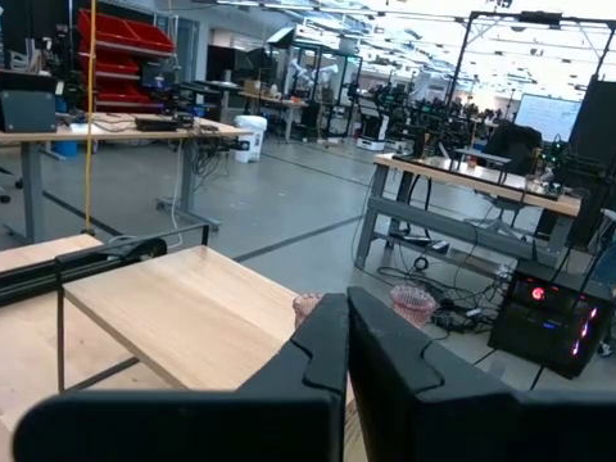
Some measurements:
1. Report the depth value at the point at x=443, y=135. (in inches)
114.8 in
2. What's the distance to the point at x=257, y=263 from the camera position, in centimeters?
280.6 cm
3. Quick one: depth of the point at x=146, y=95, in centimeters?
469.8 cm
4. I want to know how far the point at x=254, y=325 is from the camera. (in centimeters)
43.0 cm
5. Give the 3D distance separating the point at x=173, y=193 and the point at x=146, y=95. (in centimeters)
159.5 cm
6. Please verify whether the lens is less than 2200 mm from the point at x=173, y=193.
No
